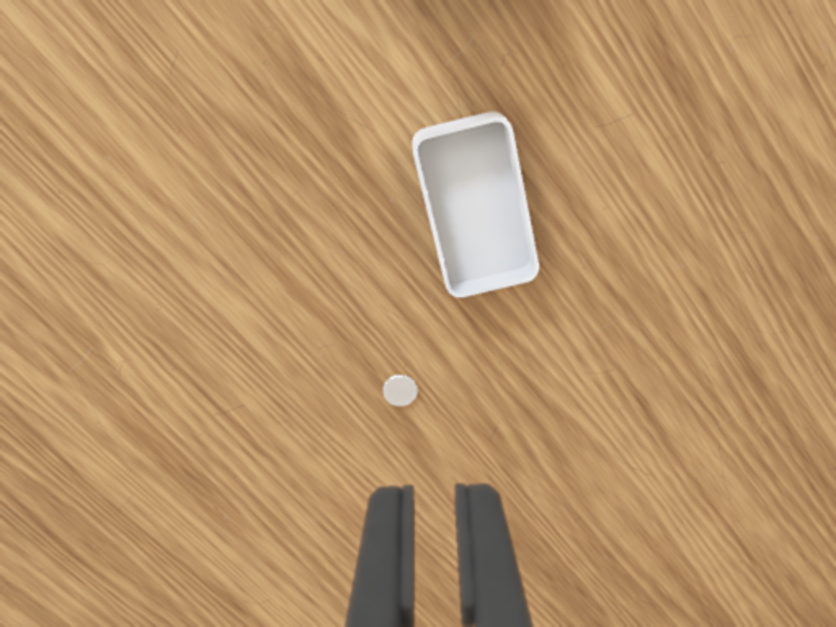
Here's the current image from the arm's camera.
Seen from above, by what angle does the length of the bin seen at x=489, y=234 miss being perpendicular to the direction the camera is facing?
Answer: about 76°
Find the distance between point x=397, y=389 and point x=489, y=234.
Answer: about 0.10 m
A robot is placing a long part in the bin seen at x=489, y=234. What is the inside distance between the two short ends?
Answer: about 0.08 m
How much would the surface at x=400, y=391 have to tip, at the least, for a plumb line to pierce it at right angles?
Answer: about 0°
